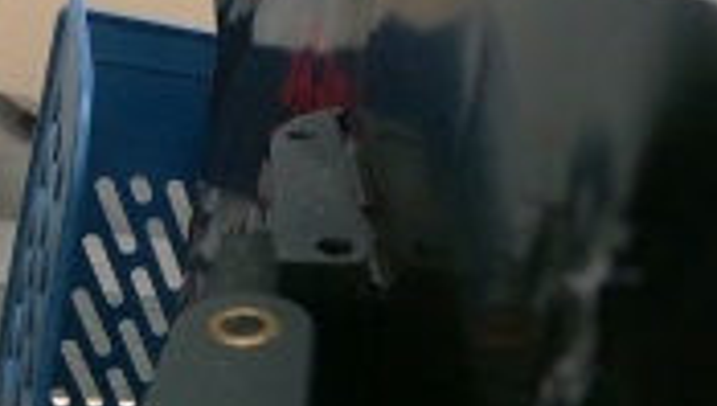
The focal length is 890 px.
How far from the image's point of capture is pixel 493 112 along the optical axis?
0.08 m

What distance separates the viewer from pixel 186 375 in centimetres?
6.6

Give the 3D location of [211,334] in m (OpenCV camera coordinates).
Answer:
(-0.012, 0.010, 0.071)

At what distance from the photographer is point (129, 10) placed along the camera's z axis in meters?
1.40

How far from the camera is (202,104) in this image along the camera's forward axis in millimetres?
246

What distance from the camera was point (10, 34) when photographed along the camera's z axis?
1375 mm

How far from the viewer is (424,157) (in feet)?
0.29

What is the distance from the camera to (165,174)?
254 mm

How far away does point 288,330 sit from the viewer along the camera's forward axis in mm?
72

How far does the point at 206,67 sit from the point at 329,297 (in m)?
0.17

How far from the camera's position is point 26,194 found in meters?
0.24

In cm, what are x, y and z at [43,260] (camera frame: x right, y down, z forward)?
(-7.2, 1.3, 19.9)

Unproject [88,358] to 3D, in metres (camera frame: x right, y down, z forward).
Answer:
(-0.086, 0.049, 0.277)
